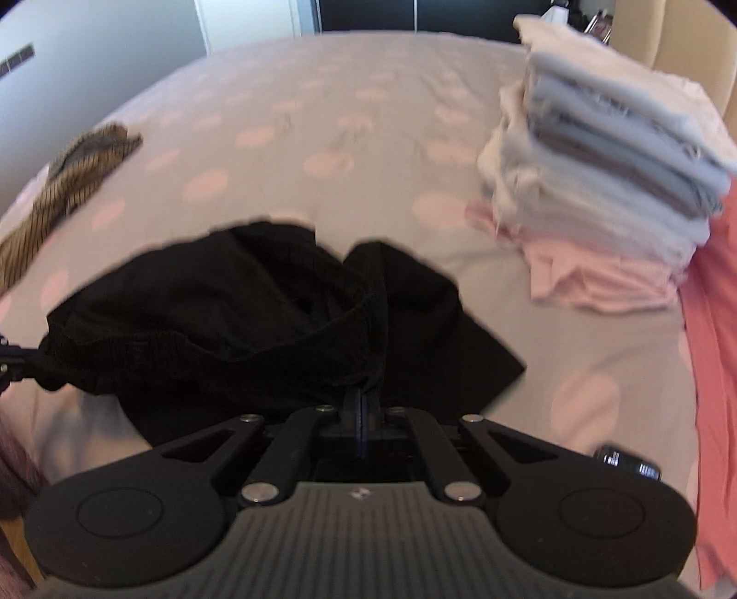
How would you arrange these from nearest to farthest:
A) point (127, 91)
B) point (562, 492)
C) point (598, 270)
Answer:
point (562, 492) → point (598, 270) → point (127, 91)

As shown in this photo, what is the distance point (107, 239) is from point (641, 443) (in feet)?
2.171

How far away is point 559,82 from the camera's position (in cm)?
20.7

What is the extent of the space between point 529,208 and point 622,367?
6.84 inches

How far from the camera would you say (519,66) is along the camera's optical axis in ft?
2.761

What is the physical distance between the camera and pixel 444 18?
1.627 metres

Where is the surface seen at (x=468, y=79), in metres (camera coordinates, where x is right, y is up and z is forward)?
(0.260, 0.577, 0.693)

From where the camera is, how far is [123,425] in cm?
23.0

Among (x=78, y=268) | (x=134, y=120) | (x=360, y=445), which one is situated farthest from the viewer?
(x=134, y=120)

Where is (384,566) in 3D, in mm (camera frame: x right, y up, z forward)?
(3, -36, 39)

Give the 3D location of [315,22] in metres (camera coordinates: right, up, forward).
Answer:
(-0.347, 2.059, 1.816)

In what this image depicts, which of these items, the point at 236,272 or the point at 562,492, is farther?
the point at 236,272

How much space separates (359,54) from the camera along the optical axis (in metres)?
0.879

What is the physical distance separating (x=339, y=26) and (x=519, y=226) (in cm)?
247.5

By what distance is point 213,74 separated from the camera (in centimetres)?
90.8

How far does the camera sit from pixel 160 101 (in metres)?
0.803

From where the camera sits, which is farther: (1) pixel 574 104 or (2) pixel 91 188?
(2) pixel 91 188

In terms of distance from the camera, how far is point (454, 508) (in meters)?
0.051

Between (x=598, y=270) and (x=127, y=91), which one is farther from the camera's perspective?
(x=127, y=91)

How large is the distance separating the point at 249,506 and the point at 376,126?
0.576 metres

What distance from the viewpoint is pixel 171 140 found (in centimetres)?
56.2

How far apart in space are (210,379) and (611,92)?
1.171 ft

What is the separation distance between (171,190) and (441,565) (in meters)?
0.543
